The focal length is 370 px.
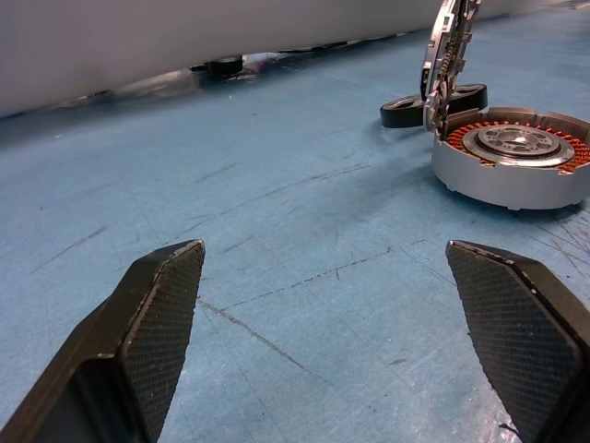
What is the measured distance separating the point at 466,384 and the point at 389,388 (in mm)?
27

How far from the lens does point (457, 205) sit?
0.723ft

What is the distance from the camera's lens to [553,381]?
2.54 inches

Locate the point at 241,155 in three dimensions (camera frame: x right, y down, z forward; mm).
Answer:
(-46, -57, 299)

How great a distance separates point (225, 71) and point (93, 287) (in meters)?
0.411

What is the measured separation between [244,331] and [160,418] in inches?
3.27

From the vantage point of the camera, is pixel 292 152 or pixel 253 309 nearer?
pixel 253 309

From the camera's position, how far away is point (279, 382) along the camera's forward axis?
13.7cm

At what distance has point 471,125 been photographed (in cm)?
25.1

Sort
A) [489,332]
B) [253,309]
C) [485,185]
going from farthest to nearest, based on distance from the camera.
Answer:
1. [485,185]
2. [253,309]
3. [489,332]

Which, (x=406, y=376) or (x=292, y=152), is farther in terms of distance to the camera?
(x=292, y=152)

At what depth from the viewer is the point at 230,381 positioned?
0.138 metres

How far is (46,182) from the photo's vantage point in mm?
294

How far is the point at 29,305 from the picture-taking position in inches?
7.12

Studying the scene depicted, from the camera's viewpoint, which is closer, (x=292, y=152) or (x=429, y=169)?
(x=429, y=169)

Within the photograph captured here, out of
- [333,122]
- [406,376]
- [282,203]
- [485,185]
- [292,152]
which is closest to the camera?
[406,376]

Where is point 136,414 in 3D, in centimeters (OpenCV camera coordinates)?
(-3.0, 3.5, 6.6)

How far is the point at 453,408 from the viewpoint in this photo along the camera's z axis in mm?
124

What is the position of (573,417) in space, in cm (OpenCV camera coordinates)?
(4.7, 3.3, 6.2)

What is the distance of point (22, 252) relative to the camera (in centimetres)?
21.8

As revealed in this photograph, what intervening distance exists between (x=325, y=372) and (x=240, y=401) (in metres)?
0.033

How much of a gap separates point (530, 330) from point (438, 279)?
0.104 m

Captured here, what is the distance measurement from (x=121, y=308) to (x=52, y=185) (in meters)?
0.280
